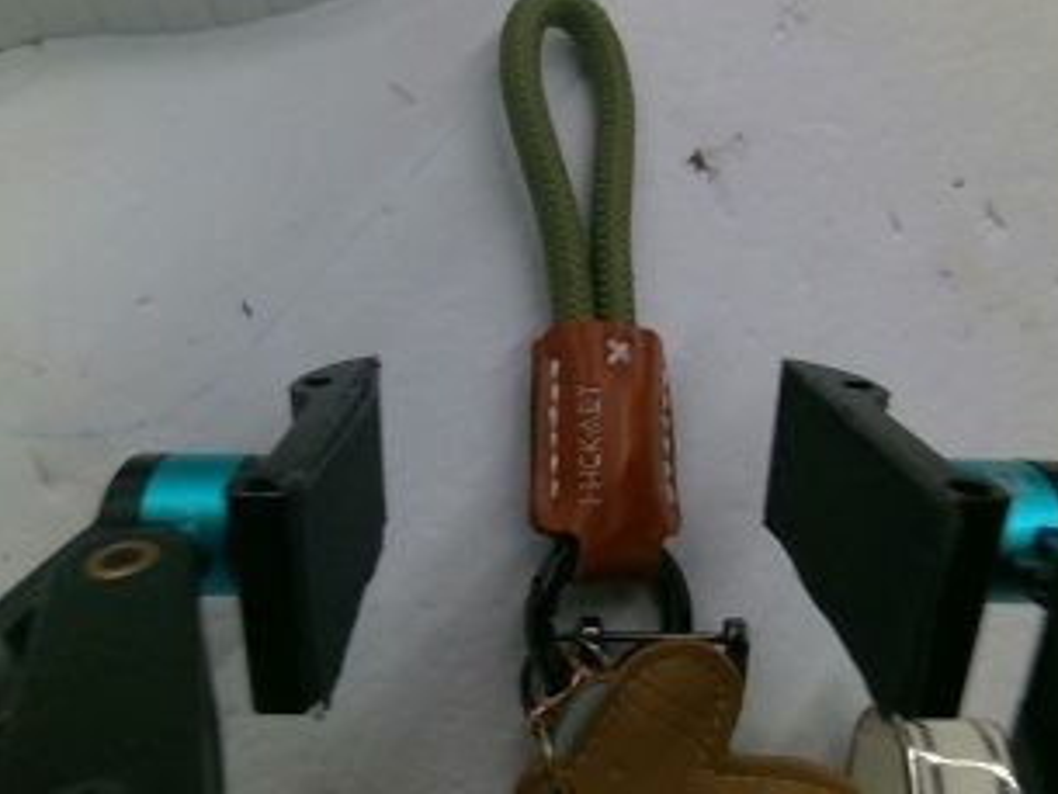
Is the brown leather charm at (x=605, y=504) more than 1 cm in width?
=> yes
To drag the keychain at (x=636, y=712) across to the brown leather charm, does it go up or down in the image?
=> up
